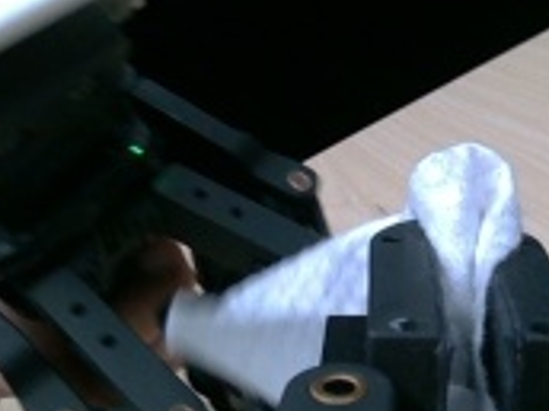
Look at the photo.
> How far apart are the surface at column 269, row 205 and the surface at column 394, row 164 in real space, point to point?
30.8cm
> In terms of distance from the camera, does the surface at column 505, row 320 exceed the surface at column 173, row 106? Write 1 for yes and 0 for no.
0
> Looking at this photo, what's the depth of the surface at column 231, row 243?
17.2cm
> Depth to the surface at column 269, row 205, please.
18.0cm
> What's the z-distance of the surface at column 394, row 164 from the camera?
47.5cm
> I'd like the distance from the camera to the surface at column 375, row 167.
48.4cm
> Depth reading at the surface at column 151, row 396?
14.4cm
